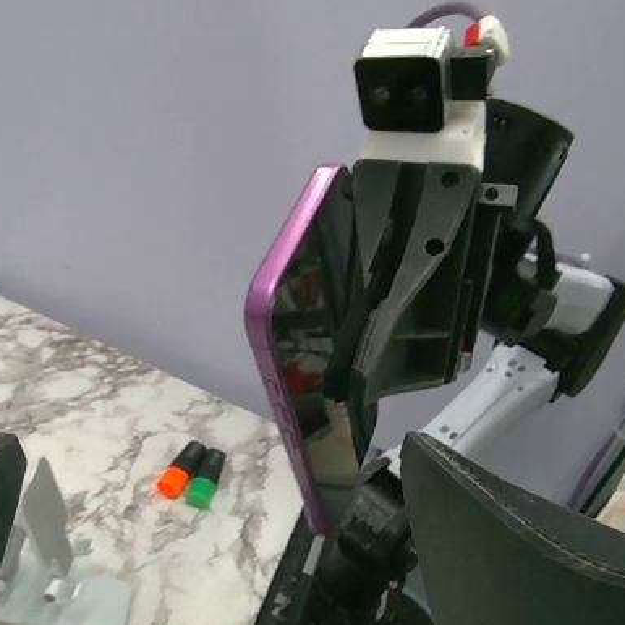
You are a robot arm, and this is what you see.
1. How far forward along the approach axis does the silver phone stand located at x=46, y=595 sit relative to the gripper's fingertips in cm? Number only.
10.3
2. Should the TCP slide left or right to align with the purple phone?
right
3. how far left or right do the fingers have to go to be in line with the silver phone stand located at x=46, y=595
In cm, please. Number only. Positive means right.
-14.8
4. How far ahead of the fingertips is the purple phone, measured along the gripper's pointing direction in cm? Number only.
5.9
